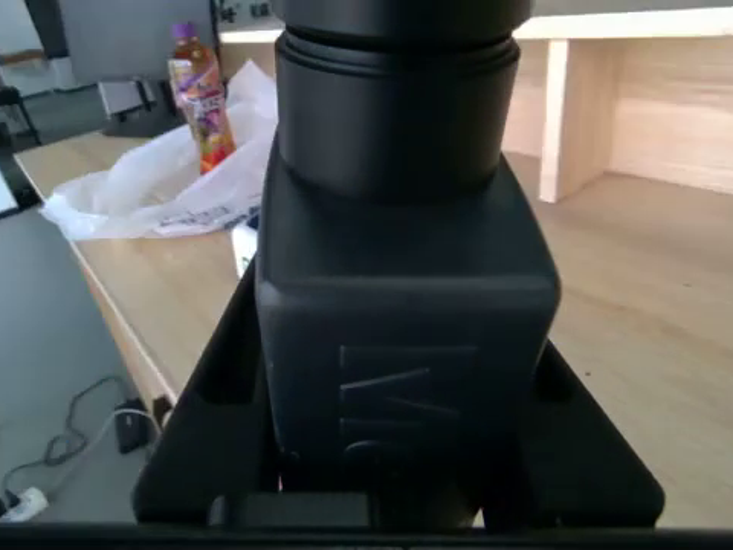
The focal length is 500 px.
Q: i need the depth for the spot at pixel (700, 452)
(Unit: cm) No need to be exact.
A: about 27 centimetres
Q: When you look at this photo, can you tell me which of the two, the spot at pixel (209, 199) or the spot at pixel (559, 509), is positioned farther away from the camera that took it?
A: the spot at pixel (209, 199)
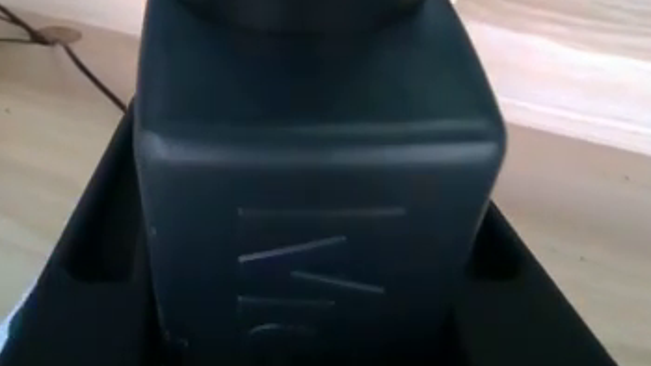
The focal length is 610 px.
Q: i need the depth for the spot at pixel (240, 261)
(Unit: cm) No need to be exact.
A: about 7 centimetres
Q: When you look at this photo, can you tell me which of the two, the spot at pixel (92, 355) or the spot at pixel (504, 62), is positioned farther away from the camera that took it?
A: the spot at pixel (504, 62)
